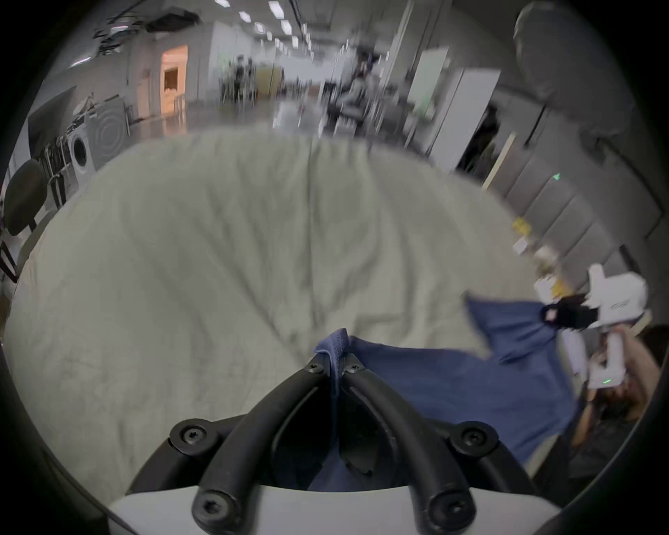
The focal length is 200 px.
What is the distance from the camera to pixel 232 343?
0.177 metres

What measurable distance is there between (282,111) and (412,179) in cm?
475.3

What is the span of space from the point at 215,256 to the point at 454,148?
124.08 inches

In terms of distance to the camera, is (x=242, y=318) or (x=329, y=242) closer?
(x=242, y=318)

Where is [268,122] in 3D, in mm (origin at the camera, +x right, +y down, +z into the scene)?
(-1203, -2668, 2859)

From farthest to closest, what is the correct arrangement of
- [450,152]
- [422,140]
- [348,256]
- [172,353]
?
[422,140] > [450,152] > [348,256] > [172,353]

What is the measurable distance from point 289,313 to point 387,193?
409 millimetres

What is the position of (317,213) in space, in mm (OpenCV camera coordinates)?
(-31, -98, 344)

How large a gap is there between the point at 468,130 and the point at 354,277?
2937 mm

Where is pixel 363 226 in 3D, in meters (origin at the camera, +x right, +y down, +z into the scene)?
(0.053, -0.076, 0.355)

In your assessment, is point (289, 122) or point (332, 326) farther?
point (289, 122)

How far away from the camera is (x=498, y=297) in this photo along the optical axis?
34.3cm

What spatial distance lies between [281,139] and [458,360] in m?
0.798

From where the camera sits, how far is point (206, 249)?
237 mm

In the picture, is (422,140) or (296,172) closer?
(296,172)

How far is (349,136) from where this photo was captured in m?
2.679

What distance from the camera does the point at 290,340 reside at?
0.197 m

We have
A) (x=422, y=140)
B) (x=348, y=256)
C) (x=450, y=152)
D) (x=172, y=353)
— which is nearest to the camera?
(x=172, y=353)

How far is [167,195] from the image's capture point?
0.287 m

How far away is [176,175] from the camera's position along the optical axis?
0.338 metres

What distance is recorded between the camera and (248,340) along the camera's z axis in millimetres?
184

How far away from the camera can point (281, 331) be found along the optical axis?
0.201 metres

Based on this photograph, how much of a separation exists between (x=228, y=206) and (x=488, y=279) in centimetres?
56.8
